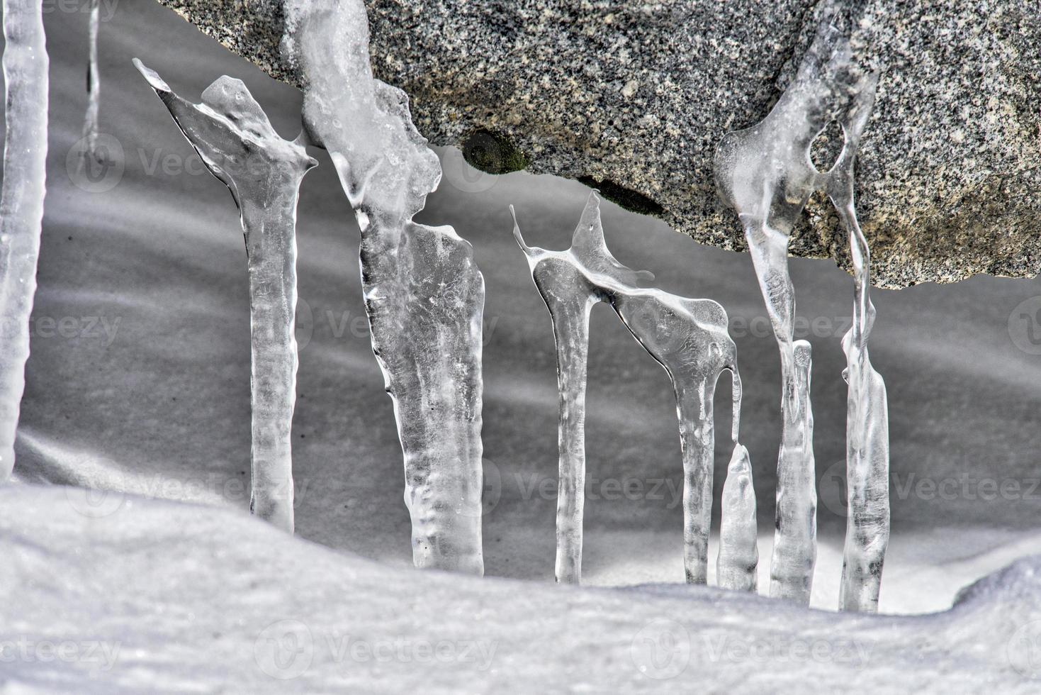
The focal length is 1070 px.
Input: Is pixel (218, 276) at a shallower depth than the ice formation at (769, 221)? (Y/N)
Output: N.
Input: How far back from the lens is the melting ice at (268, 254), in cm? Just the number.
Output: 62.2
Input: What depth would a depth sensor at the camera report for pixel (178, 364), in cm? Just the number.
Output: 83.2
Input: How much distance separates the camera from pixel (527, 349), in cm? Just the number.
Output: 86.6
